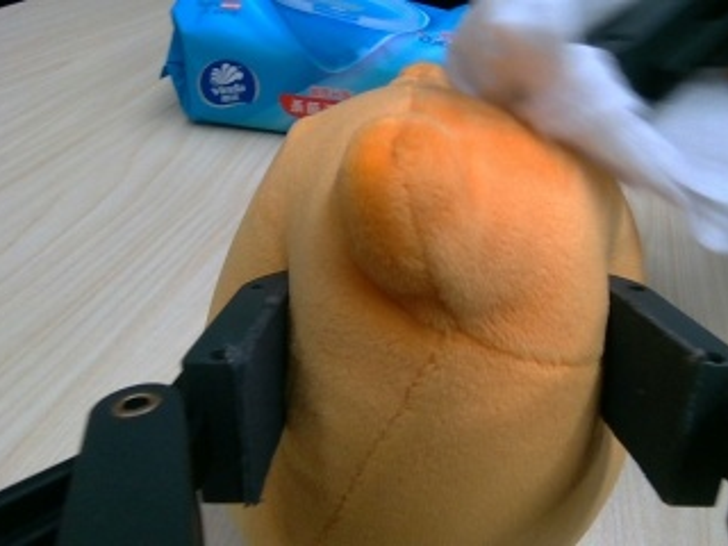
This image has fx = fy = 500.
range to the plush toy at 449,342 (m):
0.071
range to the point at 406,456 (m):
0.073
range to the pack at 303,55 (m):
0.290
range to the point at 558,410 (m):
0.073
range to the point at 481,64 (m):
0.078
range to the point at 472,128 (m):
0.074
